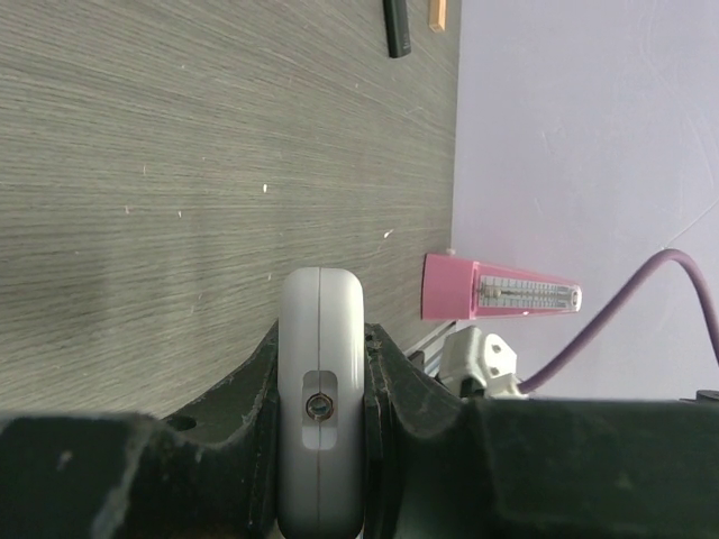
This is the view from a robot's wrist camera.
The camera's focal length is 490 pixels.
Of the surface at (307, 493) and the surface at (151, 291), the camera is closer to the surface at (307, 493).
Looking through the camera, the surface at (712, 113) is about sixty-eight centimetres away.
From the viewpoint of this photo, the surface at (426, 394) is nine centimetres away.
